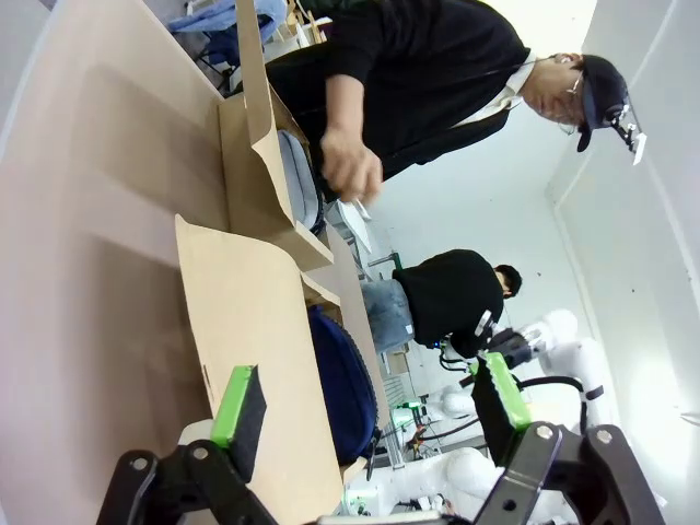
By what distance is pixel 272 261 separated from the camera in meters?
0.376

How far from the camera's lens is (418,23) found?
25.50 inches

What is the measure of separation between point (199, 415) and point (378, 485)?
0.811m

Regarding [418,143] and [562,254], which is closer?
[418,143]

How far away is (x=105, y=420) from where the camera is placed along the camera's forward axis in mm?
216

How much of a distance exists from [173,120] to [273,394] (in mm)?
322

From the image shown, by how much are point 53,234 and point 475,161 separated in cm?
357.1

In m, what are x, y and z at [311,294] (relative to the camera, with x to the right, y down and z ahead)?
(-0.051, 0.036, 0.531)

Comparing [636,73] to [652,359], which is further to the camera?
[652,359]

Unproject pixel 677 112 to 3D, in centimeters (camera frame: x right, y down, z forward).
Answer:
(228.2, -108.6, 191.8)

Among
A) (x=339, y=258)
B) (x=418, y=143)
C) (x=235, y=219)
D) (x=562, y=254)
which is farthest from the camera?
(x=562, y=254)

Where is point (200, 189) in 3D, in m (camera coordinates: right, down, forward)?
(-0.174, -0.092, 0.436)

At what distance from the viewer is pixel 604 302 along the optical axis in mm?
3402

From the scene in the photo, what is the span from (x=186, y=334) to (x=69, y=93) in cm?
23.7

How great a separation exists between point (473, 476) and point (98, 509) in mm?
918

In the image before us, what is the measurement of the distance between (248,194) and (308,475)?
1.117 ft

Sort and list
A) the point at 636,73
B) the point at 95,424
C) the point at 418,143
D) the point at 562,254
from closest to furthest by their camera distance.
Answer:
the point at 95,424, the point at 418,143, the point at 636,73, the point at 562,254

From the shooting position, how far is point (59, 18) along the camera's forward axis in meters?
0.224

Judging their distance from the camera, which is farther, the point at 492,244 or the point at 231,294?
the point at 492,244

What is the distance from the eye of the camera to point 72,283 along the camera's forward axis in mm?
223

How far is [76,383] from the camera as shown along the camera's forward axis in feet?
0.666

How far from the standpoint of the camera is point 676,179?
2.141m

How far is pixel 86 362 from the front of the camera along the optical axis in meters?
0.217
